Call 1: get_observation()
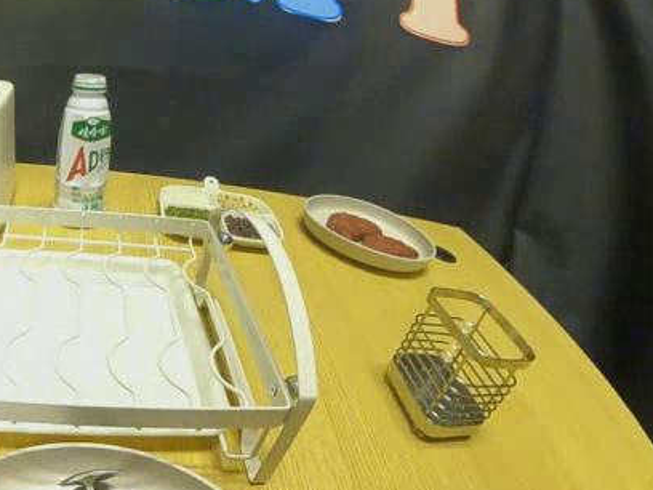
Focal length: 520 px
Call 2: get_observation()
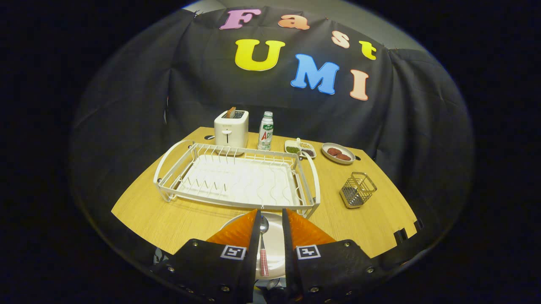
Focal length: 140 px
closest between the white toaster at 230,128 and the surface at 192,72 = white toaster at 230,128
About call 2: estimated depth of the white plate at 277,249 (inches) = 10
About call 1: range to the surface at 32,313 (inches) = 15
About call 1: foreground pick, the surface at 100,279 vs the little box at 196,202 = surface at 100,279
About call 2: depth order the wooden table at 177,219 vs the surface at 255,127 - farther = surface at 255,127
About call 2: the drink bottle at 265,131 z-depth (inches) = 23
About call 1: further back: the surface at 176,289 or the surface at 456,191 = surface at 456,191
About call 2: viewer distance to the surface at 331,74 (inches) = 30
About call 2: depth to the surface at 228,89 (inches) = 31
